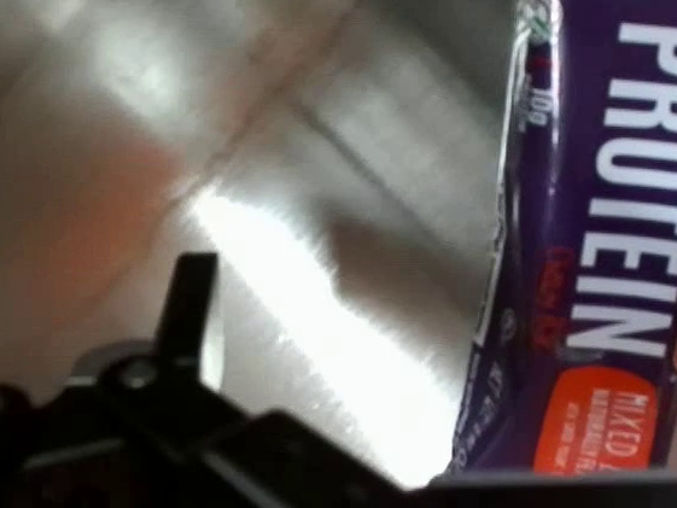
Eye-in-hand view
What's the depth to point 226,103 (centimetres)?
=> I'd estimate 17 centimetres.
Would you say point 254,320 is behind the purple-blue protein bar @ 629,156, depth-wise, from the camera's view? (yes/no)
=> yes
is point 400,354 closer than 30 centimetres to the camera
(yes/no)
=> yes
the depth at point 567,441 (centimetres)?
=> It's about 15 centimetres away.
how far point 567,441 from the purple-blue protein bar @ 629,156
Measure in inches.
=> The distance is about 2 inches.
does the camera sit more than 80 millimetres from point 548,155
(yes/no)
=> yes
